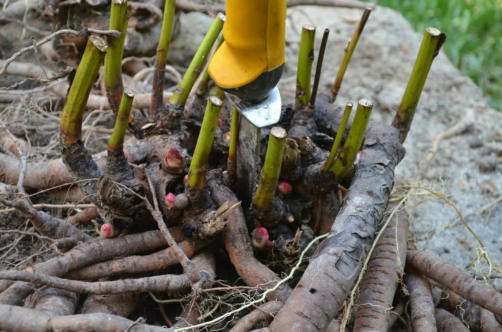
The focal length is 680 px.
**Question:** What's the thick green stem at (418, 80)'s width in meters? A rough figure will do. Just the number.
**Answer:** 0.01

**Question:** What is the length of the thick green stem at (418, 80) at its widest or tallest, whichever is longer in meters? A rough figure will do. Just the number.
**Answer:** 0.07

